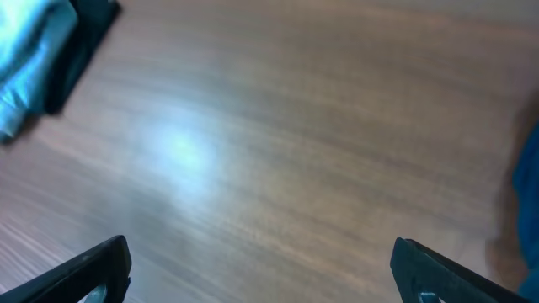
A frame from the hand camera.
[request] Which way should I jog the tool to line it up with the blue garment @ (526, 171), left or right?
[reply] Right.
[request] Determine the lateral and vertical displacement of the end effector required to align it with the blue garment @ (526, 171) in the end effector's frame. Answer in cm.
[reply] Right 27.9 cm, down 7.0 cm.
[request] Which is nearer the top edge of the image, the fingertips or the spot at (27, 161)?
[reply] The spot at (27, 161).
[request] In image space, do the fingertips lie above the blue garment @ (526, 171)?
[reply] No.
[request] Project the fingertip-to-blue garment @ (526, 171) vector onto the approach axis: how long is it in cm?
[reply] Approximately 18.7 cm.
